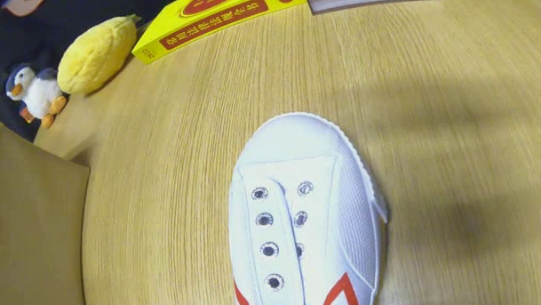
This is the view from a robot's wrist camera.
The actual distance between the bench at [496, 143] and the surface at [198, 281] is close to 25 cm.
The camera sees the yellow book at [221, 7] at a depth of 34 cm.
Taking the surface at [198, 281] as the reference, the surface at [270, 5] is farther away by 14 cm.
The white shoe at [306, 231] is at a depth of 14 cm.
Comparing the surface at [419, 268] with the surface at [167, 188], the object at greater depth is the surface at [167, 188].
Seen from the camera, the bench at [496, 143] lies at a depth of 16 cm.
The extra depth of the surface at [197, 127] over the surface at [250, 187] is 11 cm.
